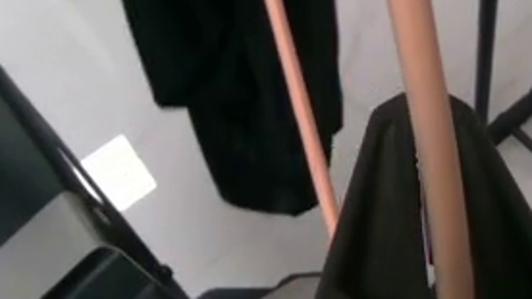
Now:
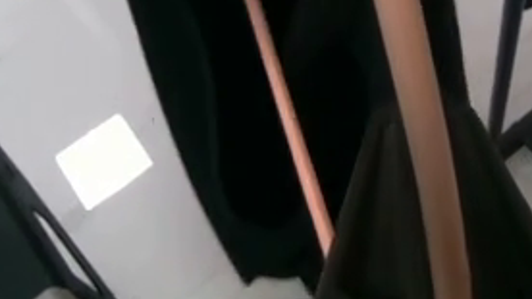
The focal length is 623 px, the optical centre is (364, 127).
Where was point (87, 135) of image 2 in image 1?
[93, 134]
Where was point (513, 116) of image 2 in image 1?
[499, 108]
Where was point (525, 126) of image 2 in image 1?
[511, 117]
